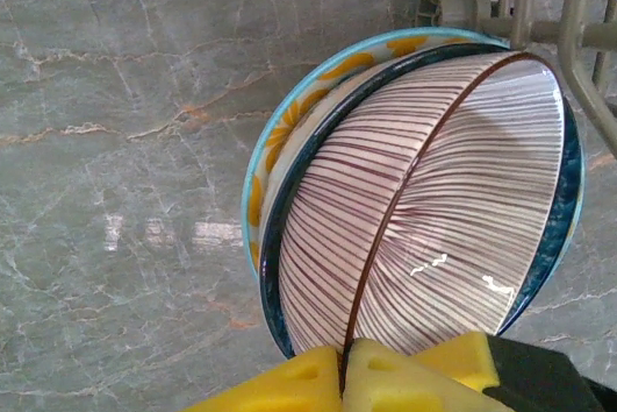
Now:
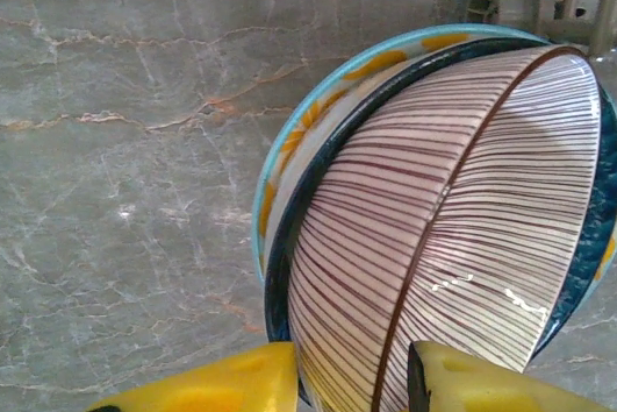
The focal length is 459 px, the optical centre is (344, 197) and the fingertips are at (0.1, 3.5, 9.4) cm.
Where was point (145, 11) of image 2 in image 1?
[121, 28]
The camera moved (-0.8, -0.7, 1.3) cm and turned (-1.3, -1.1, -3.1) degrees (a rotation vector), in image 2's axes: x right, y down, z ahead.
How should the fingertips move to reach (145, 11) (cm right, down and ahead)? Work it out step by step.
Match in image 1: (121, 28)
Lens distortion: small
With the camera's turn undone = (121, 28) rotated by (1.3, 1.1, 3.1) degrees = (140, 6)
Disparity in x = 140 - 145 = -5 px, too small to triangulate
Depth ≈ 15.2 cm
Right of the camera = (x - centre x) × depth / focal length = (145 - 344) × 15.2 / 459 = -6.6 cm
Down from the camera = (y - centre y) × depth / focal length = (11 - 197) × 15.2 / 459 = -6.2 cm
Offset = (right, down, depth) - fingertips = (-6.6, -6.2, 15.2) - (0.1, 3.5, 9.4) = (-6.7, -9.7, 5.8) cm
Between the fingers? no
